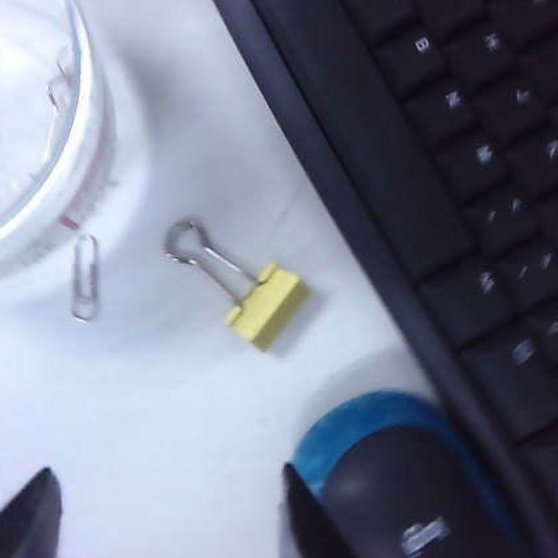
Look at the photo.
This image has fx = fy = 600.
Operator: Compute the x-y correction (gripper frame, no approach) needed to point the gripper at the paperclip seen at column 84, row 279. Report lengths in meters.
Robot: You'd move 0.041 m left and 0.031 m down.
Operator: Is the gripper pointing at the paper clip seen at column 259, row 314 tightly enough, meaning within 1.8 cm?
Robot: no
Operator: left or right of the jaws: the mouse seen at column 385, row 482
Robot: right
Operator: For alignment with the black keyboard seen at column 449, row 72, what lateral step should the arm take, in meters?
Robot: Close to 0.075 m right.
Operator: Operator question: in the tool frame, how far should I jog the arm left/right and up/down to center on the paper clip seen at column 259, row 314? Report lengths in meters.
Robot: Go 0.016 m right and 0.037 m down.
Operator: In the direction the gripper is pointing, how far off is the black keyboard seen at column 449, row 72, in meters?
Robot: Around 0.126 m forward.
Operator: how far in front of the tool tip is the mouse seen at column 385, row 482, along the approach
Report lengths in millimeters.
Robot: I'd say 46 mm.
